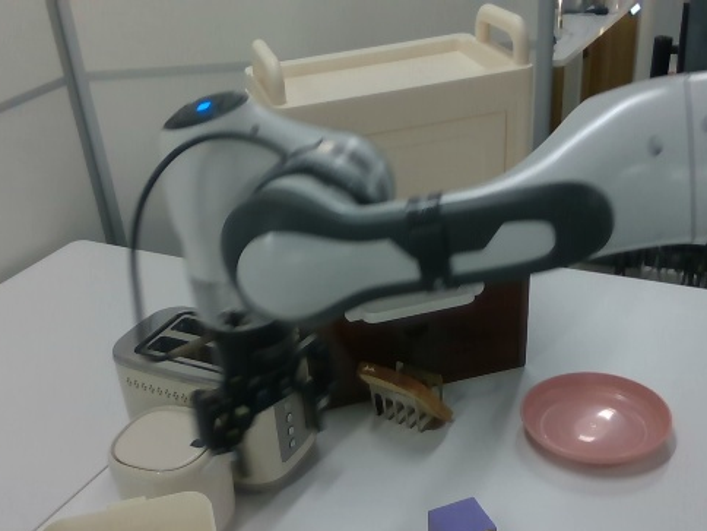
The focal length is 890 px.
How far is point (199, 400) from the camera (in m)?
0.788
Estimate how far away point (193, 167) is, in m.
0.662
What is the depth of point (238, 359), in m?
0.768
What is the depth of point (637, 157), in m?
0.553
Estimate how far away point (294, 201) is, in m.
0.587
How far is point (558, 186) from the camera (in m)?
0.550
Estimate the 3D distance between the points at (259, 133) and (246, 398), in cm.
25.2
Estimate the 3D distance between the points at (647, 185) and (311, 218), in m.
0.212
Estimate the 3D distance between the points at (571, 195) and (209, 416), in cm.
38.0
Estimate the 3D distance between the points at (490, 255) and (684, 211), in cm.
12.5
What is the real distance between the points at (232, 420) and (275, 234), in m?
0.281
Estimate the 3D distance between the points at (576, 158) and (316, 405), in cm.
39.3
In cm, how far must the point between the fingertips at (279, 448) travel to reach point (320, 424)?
4.7
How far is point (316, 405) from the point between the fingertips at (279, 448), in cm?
5.6
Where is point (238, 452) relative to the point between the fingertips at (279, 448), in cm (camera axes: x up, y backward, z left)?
0.1, 4.8, 3.5
